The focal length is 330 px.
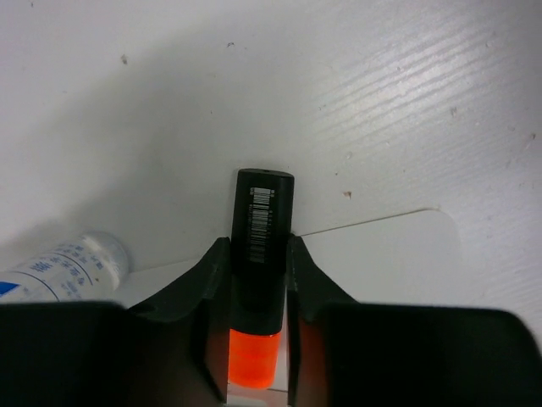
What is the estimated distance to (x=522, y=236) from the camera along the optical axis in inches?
5.62

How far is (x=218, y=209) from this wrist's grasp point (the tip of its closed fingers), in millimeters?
25

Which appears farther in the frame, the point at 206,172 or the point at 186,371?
the point at 206,172

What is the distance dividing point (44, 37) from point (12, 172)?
6.3cm

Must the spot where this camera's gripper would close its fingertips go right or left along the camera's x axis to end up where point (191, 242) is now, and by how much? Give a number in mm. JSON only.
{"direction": "left", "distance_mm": 32}

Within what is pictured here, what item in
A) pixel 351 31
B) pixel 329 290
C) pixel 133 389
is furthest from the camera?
pixel 351 31

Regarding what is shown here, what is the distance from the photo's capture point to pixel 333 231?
14.8cm

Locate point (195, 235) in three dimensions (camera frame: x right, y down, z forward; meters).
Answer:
(-0.036, 0.013, 0.154)

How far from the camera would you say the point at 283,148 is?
0.457ft

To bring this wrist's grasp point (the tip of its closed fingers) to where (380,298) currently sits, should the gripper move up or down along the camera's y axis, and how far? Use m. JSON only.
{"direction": "down", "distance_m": 0.026}

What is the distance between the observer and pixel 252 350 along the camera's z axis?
0.144 m

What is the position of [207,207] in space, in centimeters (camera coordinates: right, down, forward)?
(-3.0, 0.0, 15.0)

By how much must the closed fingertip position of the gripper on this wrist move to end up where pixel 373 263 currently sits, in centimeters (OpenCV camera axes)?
(5.2, 0.9, 0.2)

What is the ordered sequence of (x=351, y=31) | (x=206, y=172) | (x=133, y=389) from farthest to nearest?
(x=206, y=172) > (x=351, y=31) > (x=133, y=389)

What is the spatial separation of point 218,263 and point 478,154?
112 mm

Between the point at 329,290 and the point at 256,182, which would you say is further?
the point at 256,182

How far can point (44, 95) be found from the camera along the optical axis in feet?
0.459

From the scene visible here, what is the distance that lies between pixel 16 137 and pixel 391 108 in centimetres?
16.3

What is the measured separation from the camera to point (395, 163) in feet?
0.451

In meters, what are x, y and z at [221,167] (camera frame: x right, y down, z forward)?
(-0.022, -0.018, 0.144)

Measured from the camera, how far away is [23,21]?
132 millimetres

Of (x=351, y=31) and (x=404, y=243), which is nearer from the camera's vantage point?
(x=351, y=31)

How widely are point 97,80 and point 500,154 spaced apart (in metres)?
0.168

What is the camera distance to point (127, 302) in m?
0.168

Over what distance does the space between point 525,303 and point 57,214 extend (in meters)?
0.224

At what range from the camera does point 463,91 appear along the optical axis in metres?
0.127
